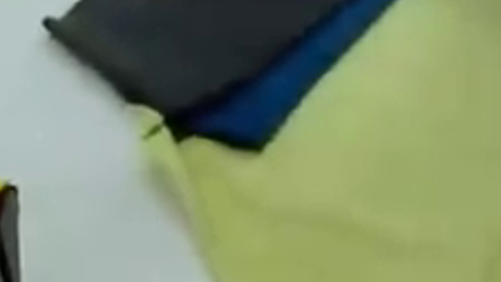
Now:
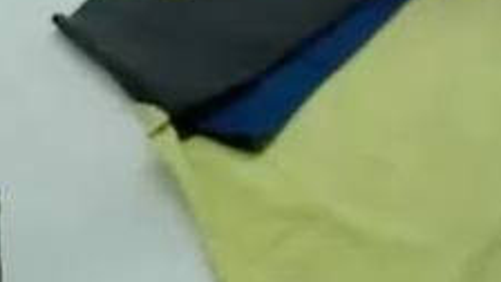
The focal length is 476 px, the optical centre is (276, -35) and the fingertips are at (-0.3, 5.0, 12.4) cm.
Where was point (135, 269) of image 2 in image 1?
[133, 278]
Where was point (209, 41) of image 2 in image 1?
[204, 38]
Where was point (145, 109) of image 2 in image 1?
[138, 111]
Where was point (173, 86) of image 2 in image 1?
[168, 86]
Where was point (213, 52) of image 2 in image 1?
[209, 49]
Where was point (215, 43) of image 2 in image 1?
[211, 40]
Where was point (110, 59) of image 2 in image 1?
[103, 61]
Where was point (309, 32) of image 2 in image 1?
[309, 23]
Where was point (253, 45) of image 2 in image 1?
[250, 40]
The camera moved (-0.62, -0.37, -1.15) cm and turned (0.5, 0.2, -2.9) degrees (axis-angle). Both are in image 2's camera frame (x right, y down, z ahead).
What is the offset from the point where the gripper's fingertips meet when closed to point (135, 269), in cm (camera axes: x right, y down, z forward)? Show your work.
Match in image 1: (133, 278)
Lens distortion: too large to triangulate
Depth by eye ≈ 19.5 cm
Right of the camera ≈ -7.1 cm
Down from the camera ≈ 15.2 cm
From the fingertips = (right, down, depth) − fingertips = (-7.1, 15.2, 19.5) − (-0.3, 5.0, 12.4) = (-6.8, 10.2, 7.1) cm
Is that point where the fingertips would close? no
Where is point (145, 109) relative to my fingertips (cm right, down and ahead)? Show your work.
Match in image 1: (138, 111)
Lens distortion: significant, but it mostly cancels in the depth
With the camera's turn undone = (138, 111) rotated by (-0.5, -0.2, 2.9) degrees = (128, 108)
Disparity in x = 128 − 145 = -17 px
Pixels from centre = 128 − 276 = -148 px
Depth = (focal length × move right − pixels from centre × move ahead) / disparity = (476 × (-0.62) − (-148) × (-1.15)) / (-17) = (-295.12 − 170.2) / (-17) = -465.32 / (-17) = 27.4 cm
Right of the camera ≈ -8.0 cm
Down from the camera ≈ 8.8 cm
From the fingertips = (right, down, depth) − fingertips = (-8.0, 8.8, 27.4) − (-0.3, 5.0, 12.4) = (-7.7, 3.8, 15.0) cm
Is that point where the fingertips would close? no
